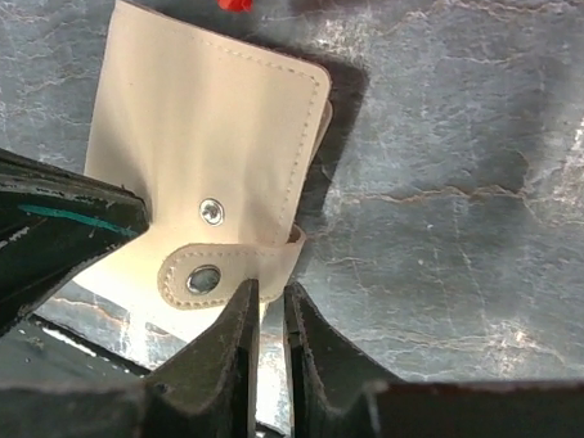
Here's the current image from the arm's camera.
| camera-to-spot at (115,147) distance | 170 millimetres |
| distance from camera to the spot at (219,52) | 144 millimetres |
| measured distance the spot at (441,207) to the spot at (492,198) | 14 millimetres |
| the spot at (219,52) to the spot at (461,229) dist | 86 millimetres |
